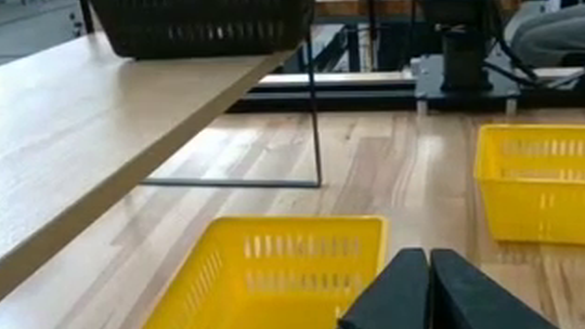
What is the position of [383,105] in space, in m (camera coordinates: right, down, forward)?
(0.119, -0.077, 0.769)

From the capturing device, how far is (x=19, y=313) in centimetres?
44.7

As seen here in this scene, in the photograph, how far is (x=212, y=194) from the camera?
593 mm

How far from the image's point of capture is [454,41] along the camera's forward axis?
0.715m

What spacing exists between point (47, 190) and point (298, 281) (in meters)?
0.197

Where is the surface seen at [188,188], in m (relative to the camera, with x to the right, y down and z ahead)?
(-0.099, 0.024, 0.609)

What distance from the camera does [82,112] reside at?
0.353 m

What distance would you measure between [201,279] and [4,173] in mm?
139

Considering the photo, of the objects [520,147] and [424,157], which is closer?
[520,147]

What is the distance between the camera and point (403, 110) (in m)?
0.756

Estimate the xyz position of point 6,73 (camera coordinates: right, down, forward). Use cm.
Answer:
(-19.8, -6.4, 45.6)

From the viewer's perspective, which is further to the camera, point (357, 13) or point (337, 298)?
point (357, 13)

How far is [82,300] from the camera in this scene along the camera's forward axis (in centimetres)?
45.2

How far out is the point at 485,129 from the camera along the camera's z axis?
506mm

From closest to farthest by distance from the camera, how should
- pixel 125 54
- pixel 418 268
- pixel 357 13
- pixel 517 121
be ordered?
1. pixel 418 268
2. pixel 125 54
3. pixel 517 121
4. pixel 357 13

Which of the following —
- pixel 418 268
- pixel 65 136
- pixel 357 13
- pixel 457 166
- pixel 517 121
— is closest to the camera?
pixel 418 268

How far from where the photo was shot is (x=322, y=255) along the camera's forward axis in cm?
39.9

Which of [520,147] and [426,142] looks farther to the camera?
[426,142]

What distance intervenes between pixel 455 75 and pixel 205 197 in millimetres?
349

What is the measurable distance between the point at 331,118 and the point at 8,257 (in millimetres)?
578

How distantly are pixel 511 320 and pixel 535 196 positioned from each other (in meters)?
0.386

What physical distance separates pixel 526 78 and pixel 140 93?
51.8 centimetres

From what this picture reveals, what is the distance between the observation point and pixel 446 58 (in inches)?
28.63
